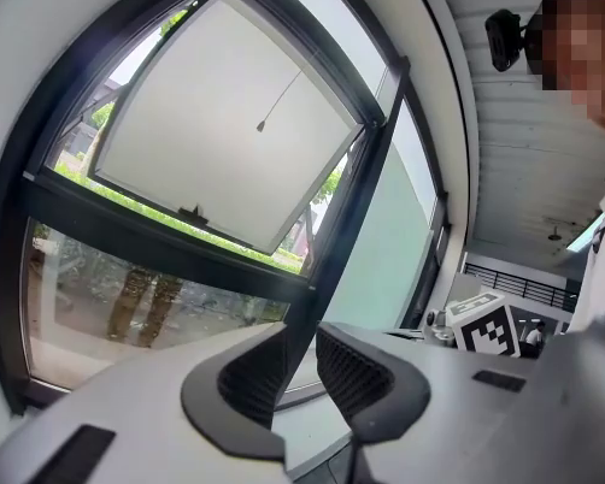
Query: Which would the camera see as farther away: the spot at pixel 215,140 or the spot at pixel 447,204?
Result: The spot at pixel 447,204
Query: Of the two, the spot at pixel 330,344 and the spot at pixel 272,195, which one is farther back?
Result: The spot at pixel 272,195
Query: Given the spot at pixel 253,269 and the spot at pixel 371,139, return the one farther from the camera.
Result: The spot at pixel 371,139
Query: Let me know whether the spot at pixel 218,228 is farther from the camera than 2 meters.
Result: No
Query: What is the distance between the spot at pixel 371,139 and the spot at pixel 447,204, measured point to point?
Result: Approx. 2.132 meters
